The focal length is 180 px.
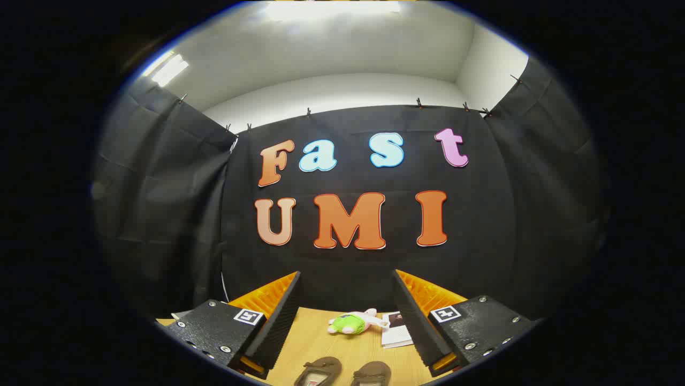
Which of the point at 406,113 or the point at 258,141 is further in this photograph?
the point at 258,141

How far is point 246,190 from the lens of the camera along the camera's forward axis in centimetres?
109.8

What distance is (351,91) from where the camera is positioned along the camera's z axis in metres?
1.67

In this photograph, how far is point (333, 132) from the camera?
3.465 feet

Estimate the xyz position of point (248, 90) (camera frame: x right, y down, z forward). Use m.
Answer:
(-1.513, -1.905, 1.834)

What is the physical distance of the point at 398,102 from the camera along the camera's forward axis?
1.60 metres

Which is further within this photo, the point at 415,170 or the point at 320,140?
the point at 320,140

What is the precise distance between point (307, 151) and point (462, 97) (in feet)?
7.60

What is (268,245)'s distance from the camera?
0.98 metres

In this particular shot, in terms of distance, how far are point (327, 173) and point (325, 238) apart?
412mm

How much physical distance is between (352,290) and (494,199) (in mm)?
1004

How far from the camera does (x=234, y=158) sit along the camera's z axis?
46.47 inches

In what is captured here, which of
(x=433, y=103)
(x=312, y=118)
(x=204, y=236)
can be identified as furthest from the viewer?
(x=433, y=103)

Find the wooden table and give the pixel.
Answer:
[321,343]

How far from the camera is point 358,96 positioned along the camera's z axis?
5.379ft

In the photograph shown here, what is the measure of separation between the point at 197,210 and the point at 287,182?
0.69m

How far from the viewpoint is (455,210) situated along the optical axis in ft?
2.62

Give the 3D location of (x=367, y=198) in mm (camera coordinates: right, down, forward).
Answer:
(103, -9, 907)

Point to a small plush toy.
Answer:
(350, 323)
